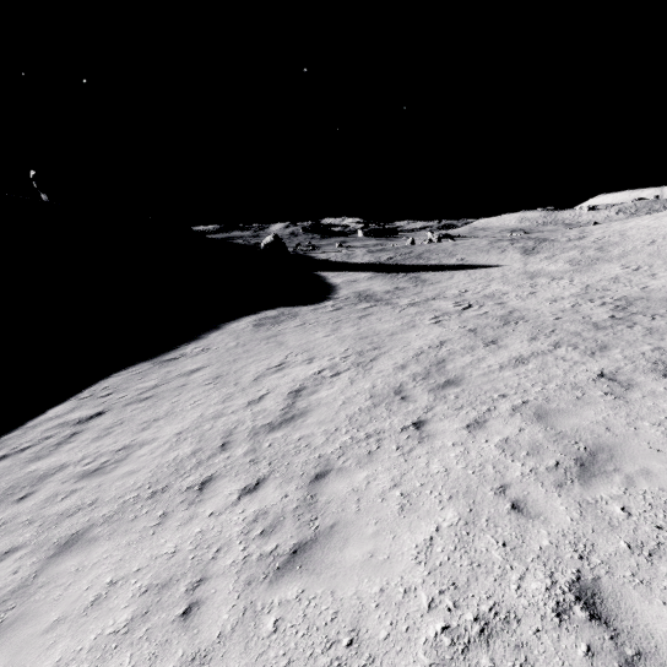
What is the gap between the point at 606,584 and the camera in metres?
3.95

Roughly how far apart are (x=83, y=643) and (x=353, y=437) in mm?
4857

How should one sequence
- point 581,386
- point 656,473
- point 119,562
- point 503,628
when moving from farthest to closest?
point 581,386
point 119,562
point 656,473
point 503,628

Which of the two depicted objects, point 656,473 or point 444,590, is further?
point 656,473

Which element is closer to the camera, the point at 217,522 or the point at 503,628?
the point at 503,628

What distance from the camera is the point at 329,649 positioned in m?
3.92

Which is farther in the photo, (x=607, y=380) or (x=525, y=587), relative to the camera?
(x=607, y=380)

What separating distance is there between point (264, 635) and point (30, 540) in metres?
5.08

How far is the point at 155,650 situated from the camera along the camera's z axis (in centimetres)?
429

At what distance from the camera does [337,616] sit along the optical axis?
4235 mm

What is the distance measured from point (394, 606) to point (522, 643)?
1.20 m

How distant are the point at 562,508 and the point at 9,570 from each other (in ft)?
26.1

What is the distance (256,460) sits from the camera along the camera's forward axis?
7.77 metres

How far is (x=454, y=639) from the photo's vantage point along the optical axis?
12.3 feet

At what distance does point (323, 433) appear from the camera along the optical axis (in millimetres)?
8286

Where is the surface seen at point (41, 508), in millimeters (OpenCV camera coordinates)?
(-5656, 3365, 7587)

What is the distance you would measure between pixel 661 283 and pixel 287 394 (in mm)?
17514

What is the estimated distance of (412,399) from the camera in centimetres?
904

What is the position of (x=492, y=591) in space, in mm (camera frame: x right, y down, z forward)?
(1590, 2586, 4122)

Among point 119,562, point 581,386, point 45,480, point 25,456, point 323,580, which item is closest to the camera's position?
point 323,580

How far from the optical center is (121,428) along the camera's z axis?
35.0 feet

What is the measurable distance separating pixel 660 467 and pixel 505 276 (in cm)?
2576

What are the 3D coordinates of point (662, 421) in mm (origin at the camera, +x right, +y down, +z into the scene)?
(5208, 1376, 6447)
